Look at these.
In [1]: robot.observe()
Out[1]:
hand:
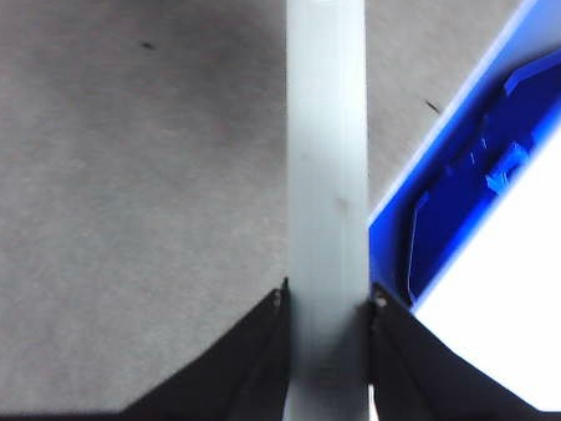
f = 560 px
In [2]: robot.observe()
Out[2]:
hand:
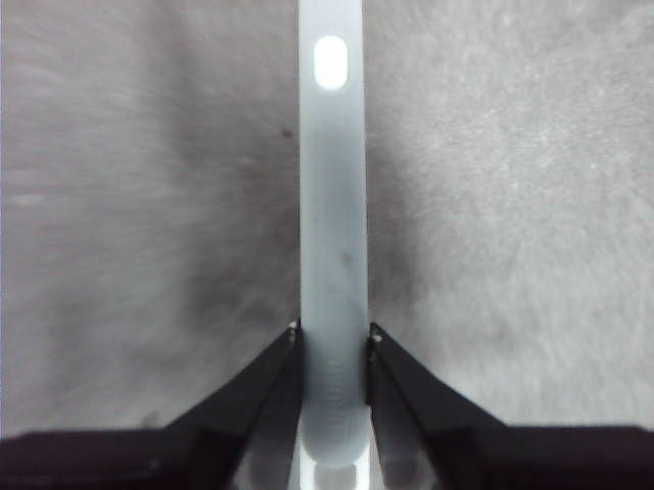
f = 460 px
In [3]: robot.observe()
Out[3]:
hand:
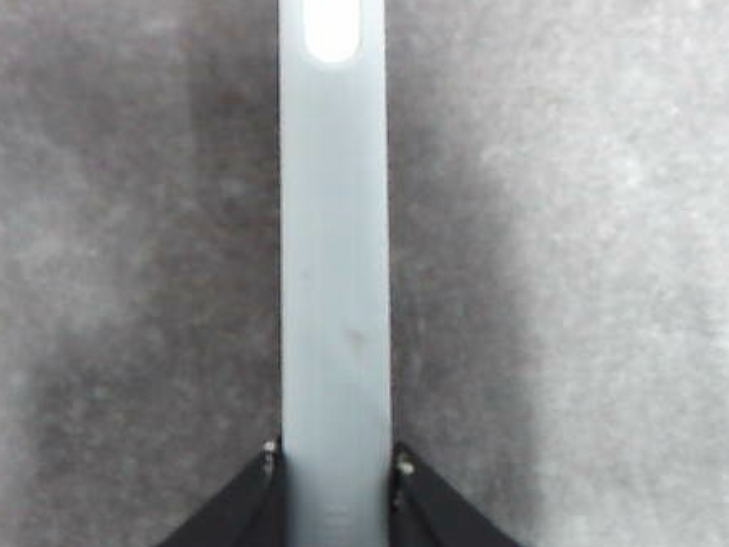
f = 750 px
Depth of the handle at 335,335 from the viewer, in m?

0.116 m.

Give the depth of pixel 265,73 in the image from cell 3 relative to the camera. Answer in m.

0.149 m.

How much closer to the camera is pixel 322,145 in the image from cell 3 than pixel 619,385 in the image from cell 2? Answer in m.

0.070 m.

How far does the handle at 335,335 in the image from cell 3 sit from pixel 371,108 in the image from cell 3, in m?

0.037 m.

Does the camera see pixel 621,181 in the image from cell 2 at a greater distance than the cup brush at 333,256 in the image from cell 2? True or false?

True.

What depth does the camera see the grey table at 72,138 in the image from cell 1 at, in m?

0.320 m.

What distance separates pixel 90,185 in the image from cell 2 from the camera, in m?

0.180 m.

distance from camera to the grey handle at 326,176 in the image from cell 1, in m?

0.115 m.

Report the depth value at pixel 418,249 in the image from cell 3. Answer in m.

0.147 m.

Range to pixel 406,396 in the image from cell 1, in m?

0.092 m.

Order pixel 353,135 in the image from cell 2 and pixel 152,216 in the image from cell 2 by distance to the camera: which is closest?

Pixel 353,135 in the image from cell 2.

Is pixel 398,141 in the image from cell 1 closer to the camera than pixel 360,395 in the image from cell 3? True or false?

False.

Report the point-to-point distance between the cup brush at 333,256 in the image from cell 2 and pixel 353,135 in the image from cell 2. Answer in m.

0.032 m.

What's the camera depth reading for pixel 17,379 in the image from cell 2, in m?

0.161 m.

